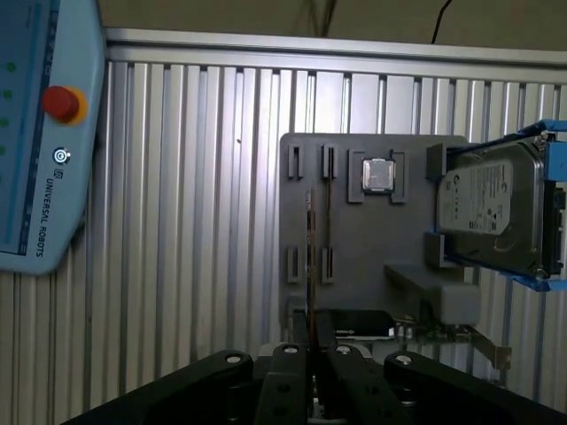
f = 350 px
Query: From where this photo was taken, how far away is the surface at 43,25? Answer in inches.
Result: Approximately 13.4 inches
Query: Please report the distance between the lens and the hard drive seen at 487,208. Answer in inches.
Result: Approximately 11.5 inches
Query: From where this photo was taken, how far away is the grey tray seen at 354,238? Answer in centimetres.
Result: Approximately 38.3 centimetres
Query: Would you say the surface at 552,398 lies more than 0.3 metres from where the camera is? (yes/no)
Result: Yes
